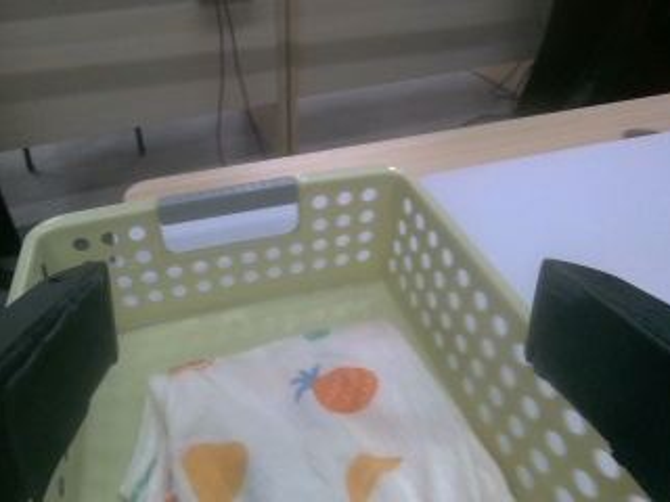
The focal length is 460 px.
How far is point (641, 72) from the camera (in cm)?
123.5
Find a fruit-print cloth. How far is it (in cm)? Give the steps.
Location: (315, 417)
Edges: (145, 412), (457, 412)
Apparent size = 457 - 145 = 312 px
Physical size ~ 15.4 cm
Distance = focal length * physical size / apparent size = 460 * 15.4 / 312 = 22.7 cm
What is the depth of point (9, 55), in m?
1.125
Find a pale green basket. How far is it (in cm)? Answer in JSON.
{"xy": [373, 258], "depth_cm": 29.9}
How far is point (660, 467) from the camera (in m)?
0.067
